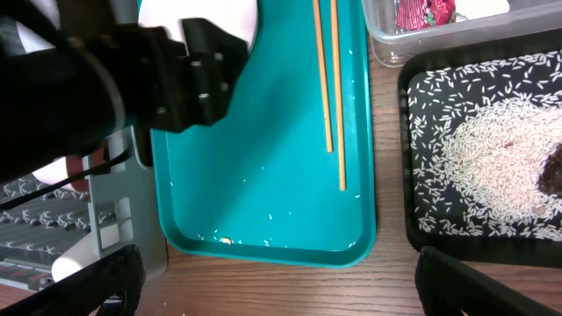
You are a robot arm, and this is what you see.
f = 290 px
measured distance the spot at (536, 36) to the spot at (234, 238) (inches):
15
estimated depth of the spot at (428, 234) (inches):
12
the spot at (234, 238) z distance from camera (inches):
15
